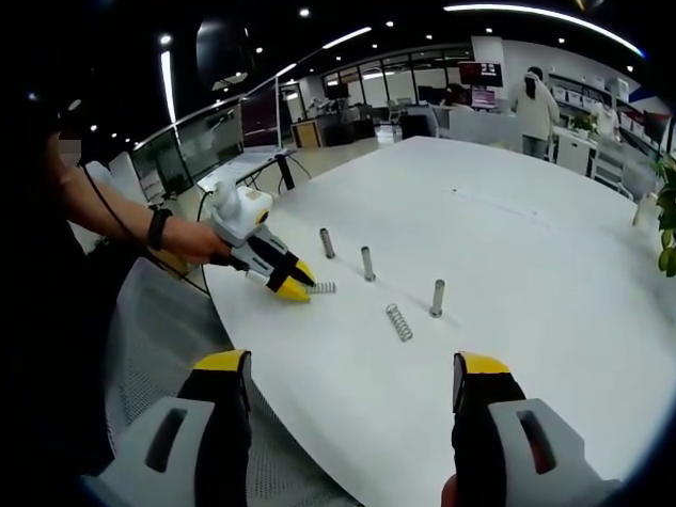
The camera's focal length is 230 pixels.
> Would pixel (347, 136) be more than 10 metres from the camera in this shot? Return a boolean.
False
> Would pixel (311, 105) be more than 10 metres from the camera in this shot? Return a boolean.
False
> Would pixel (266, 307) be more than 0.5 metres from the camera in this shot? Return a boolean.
False
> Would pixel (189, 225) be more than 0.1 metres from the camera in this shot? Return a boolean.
True
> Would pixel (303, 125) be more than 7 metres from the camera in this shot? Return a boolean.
False
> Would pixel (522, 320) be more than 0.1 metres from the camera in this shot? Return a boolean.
True
